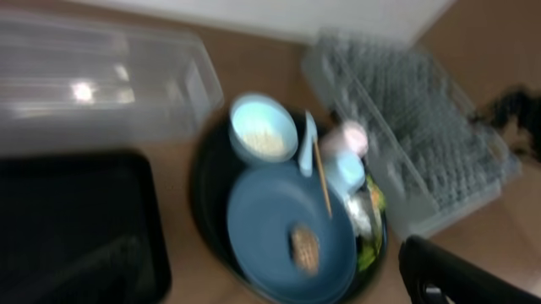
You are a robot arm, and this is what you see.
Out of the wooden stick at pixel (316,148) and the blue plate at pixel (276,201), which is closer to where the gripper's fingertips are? blue plate
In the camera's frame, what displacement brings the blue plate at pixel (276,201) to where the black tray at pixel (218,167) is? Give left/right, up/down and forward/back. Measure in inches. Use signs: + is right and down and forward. [-3.6, -2.2, -0.5]
